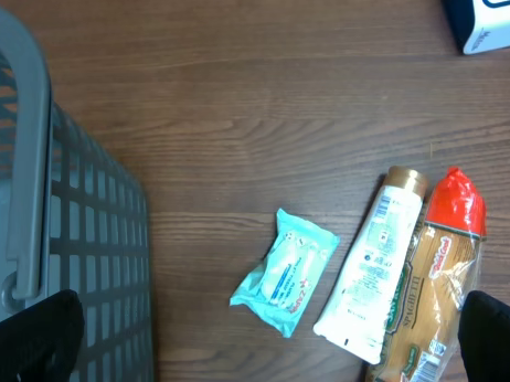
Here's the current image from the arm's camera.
the teal packet lateral position vs fingertips: right by 11 mm
the grey basket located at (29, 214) sideways distance from gripper: left by 113 mm
range to the orange-ended spaghetti pack from gripper tips: 342 mm
the grey basket distance along gripper axis: 76 mm
